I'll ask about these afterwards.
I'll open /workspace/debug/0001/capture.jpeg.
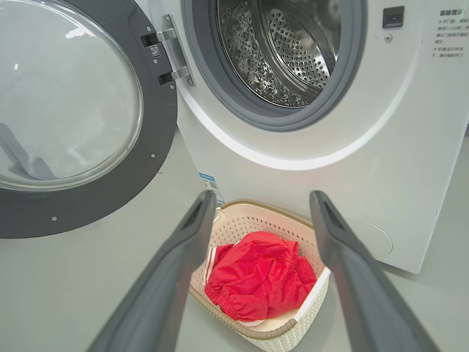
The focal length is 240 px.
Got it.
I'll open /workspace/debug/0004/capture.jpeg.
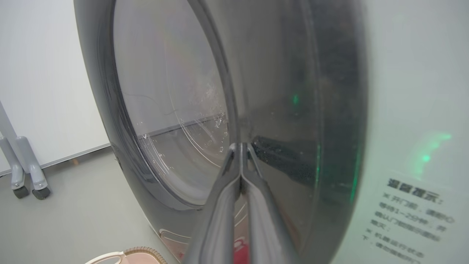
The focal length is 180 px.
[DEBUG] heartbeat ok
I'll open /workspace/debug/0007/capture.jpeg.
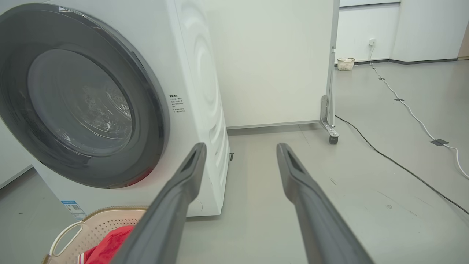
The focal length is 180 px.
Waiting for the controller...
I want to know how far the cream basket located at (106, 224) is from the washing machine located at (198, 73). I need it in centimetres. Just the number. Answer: 56.8
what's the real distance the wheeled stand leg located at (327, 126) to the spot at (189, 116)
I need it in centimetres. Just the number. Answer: 93.1
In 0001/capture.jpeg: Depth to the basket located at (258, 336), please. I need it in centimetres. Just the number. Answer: 33.6
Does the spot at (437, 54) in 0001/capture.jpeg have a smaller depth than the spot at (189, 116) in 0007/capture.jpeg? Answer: Yes.
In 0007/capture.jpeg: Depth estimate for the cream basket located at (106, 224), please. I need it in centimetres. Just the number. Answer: 58.4
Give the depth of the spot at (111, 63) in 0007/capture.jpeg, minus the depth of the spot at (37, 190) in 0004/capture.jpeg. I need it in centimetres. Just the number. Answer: -41.0
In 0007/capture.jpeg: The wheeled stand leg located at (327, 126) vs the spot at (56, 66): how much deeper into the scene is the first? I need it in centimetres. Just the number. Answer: 68.4
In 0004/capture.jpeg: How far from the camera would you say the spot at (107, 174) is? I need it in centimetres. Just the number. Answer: 95.9
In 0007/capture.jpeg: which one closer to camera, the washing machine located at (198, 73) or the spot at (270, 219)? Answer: washing machine located at (198, 73)
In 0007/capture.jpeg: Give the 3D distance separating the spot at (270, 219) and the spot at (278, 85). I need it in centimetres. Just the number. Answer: 73.6
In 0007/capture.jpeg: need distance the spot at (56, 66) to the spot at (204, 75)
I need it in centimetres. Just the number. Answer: 37.7
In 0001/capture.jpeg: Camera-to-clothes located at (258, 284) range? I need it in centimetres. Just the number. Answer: 46.5
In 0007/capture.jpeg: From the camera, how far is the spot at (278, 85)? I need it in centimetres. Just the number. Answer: 103.0
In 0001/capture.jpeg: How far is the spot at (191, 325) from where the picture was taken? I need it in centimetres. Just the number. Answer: 50.9
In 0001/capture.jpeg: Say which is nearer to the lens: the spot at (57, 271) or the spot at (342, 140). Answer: spot at (342, 140)
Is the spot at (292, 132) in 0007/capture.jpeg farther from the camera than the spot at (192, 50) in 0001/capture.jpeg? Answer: Yes.
